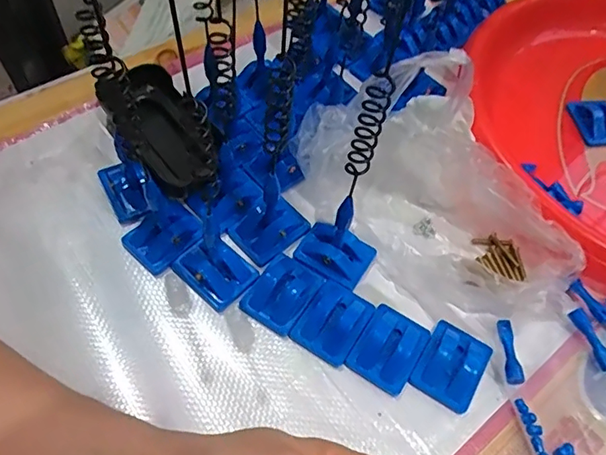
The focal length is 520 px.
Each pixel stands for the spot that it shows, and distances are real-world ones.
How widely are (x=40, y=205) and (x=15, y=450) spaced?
0.538 ft

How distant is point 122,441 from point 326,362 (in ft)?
0.380

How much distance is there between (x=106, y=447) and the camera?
0.216 m

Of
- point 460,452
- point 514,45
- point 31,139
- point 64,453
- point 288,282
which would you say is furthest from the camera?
point 514,45

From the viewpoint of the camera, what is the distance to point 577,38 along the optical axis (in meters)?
0.450

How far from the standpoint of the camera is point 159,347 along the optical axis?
0.293m

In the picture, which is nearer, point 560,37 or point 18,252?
point 18,252

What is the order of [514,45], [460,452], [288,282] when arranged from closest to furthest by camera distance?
1. [460,452]
2. [288,282]
3. [514,45]

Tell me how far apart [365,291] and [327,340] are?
45 mm

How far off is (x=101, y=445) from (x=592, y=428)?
24.9cm

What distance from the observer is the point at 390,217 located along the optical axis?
351mm

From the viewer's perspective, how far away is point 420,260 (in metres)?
0.316

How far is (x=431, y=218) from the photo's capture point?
0.351 metres

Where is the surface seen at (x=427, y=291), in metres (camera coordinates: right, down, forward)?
(0.076, 0.039, 0.317)

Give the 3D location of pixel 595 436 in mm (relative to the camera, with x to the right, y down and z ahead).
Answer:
(157, 112, 279)

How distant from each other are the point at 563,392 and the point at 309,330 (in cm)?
14.7

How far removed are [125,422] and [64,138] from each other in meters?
0.218

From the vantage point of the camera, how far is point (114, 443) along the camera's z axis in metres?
0.218

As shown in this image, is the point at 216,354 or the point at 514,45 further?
the point at 514,45

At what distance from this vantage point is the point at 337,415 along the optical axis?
27.7 cm

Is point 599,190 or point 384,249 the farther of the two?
point 599,190

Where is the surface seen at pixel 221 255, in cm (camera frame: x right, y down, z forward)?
(-4.9, 1.7, 31.0)

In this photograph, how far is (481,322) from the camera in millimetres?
310
